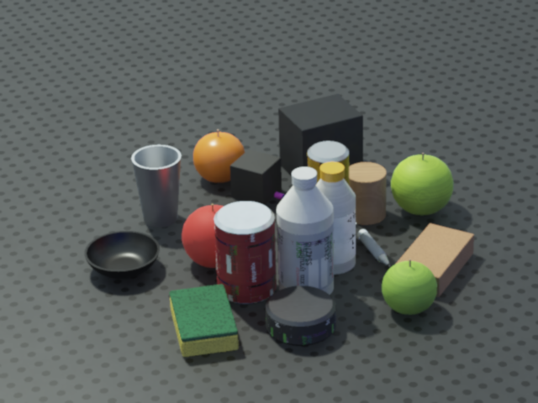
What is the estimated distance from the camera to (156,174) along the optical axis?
2157mm

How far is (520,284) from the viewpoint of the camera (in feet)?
6.793

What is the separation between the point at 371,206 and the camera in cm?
218.6

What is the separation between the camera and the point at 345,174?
2.107 m

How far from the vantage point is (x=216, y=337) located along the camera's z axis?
76.72 inches

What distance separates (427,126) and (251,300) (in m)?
0.523

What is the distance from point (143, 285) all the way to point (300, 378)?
28.0 centimetres

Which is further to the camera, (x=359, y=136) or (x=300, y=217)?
(x=359, y=136)

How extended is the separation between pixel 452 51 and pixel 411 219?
52.1 centimetres

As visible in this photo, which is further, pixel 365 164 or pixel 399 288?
pixel 365 164

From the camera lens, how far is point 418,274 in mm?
1989

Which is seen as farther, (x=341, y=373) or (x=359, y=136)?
(x=359, y=136)

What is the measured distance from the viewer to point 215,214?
6.657 feet

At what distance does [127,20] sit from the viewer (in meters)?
2.783

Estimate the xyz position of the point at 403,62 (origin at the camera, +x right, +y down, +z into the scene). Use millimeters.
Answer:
(212, -220, 2618)

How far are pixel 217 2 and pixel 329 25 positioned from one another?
21.7 cm

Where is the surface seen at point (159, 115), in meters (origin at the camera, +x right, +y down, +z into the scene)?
(-0.165, -0.130, 2.486)
